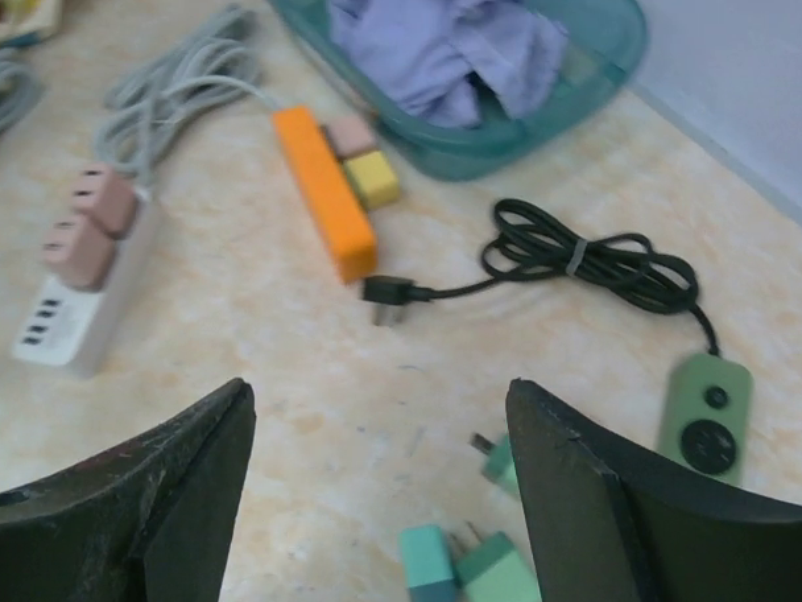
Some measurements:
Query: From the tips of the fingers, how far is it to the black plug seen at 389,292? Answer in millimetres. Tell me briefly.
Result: Straight-line range from the fingertips to the black plug seen at 389,292: 272 millimetres.
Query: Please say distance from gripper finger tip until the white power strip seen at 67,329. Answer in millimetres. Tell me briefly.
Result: The distance from the fingertips to the white power strip seen at 67,329 is 353 millimetres.
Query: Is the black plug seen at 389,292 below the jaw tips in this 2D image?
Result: No.
